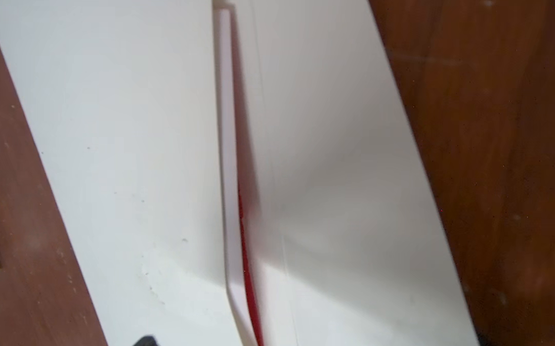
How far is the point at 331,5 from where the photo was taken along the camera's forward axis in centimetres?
7.5

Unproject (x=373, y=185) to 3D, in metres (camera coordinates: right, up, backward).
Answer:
(0.025, -0.003, -0.087)

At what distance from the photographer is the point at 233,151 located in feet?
0.34

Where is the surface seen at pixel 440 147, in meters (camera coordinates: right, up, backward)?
(0.037, 0.005, -0.075)

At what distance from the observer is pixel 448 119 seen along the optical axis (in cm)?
7.2

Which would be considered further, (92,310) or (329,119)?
(92,310)

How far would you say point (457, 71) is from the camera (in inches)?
2.67

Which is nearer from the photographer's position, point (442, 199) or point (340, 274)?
point (442, 199)

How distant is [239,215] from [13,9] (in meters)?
0.10

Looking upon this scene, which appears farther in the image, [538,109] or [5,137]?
[5,137]

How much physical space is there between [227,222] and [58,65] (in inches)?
3.08

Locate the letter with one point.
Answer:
[230, 155]

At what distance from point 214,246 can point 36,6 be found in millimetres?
95

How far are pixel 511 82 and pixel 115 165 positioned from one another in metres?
0.12

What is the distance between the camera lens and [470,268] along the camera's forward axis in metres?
0.08

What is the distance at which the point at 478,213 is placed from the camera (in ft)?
0.25

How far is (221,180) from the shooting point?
0.360ft

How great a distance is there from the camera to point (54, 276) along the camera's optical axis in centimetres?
19.2
